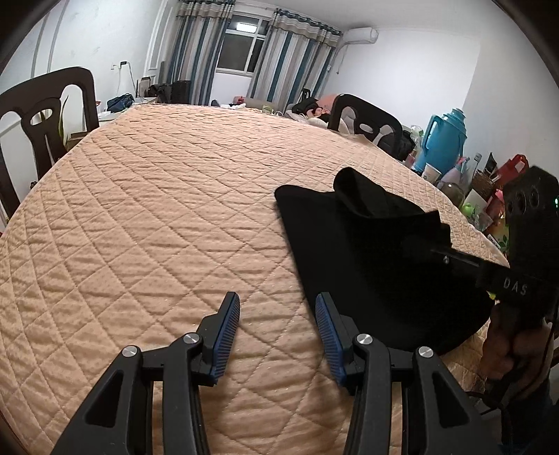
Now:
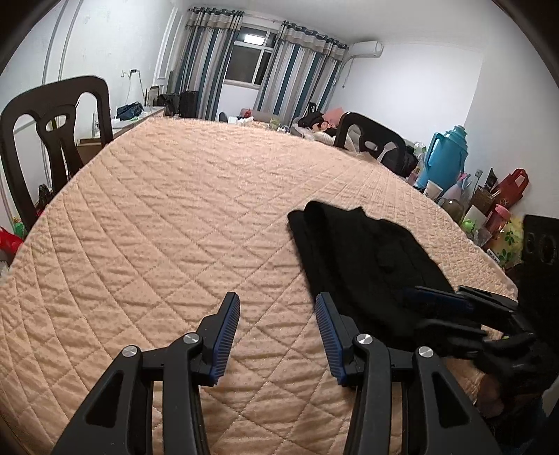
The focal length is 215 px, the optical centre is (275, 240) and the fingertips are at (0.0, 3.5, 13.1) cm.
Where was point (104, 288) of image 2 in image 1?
[69, 279]
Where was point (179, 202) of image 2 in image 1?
[155, 184]
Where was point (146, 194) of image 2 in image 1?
[122, 178]
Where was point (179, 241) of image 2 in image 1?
[150, 224]
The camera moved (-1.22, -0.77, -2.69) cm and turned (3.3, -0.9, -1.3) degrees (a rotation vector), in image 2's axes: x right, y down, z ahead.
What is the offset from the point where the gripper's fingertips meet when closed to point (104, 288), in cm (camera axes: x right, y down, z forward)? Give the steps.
In image 1: (69, 279)
Lens distortion: too large to triangulate
Estimated depth: about 12.4 cm
Right of the camera: about -13.3 cm
Down from the camera: about 3.7 cm
From the fingertips = (right, down, depth) - fingertips = (-13.3, 3.7, 12.4) - (0.0, 3.5, 13.1) = (-13.3, 0.2, -0.7) cm
Would closing now pinch that exact spot? no
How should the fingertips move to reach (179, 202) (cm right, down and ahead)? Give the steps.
In image 1: (155, 184)
Lens distortion: too large to triangulate
Estimated depth: about 23.2 cm
Right of the camera: about -11.4 cm
Down from the camera: about -4.4 cm
From the fingertips = (right, down, depth) - fingertips = (-11.4, -4.4, 23.2) - (0.0, 3.5, 13.1) = (-11.4, -7.9, 10.1) cm
Would closing now pinch that exact spot? no
